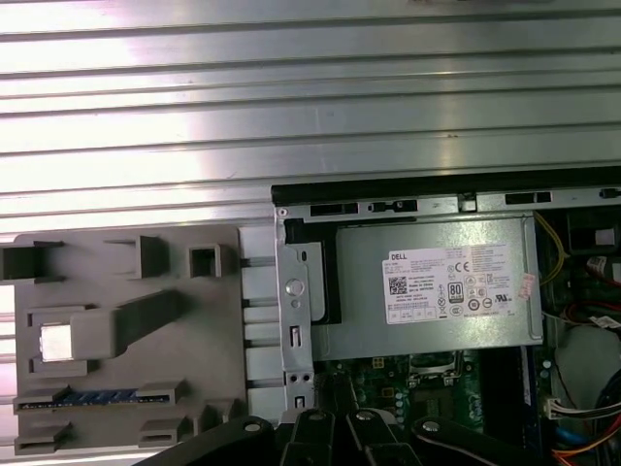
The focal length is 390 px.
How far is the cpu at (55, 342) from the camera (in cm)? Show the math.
Actual size ≈ 3.5 cm
Opposite edges: (54, 324), (57, 361)
Size in the image = sqrt((57 - 54)^2 + (361 - 324)^2) = 37 px
Distance = focal length * actual size / size in the image = 390 * 3.5 / 37 = 36.9 cm
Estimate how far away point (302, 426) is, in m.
0.103
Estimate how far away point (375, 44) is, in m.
0.394
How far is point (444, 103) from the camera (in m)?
0.393
